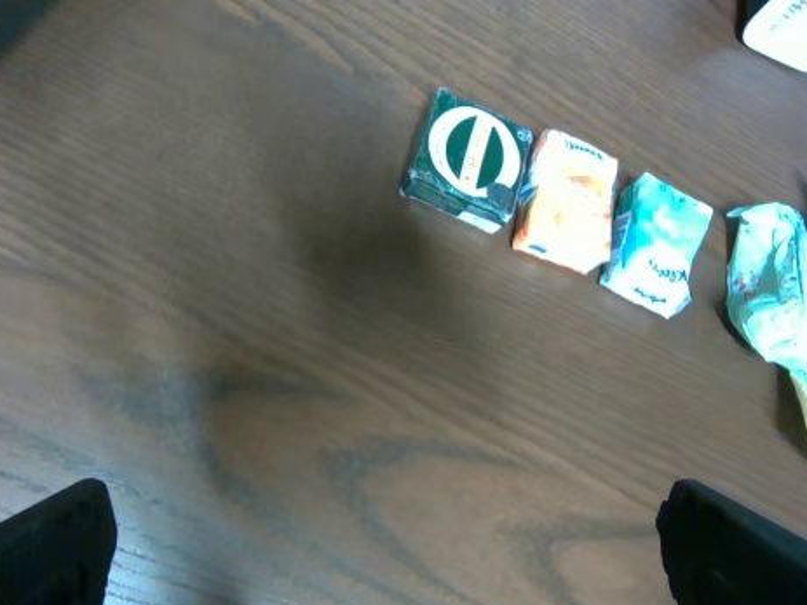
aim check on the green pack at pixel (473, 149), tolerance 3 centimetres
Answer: nope
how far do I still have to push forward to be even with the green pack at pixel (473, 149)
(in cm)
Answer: about 25.2 centimetres
